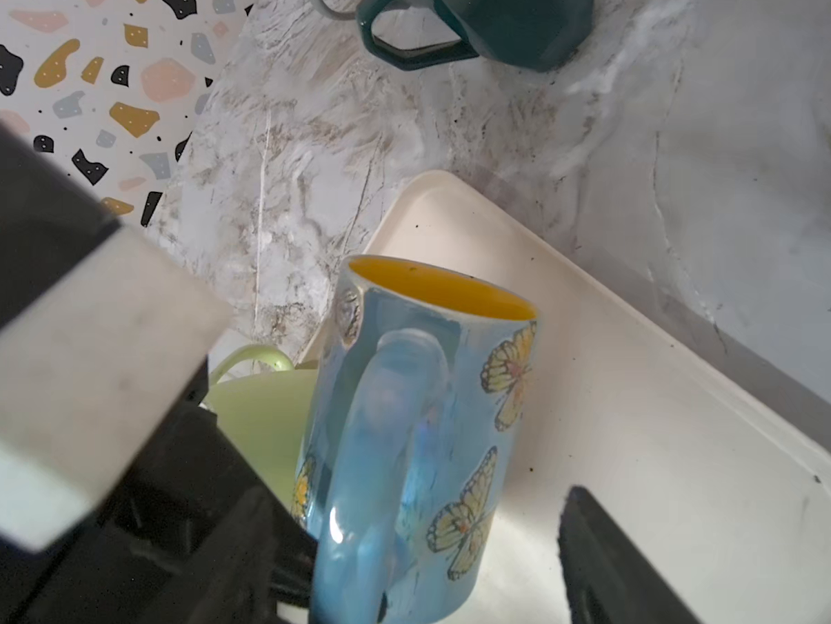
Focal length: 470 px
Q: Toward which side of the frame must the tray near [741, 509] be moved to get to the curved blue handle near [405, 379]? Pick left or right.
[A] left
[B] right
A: [A] left
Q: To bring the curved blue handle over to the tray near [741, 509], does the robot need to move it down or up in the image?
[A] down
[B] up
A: [A] down
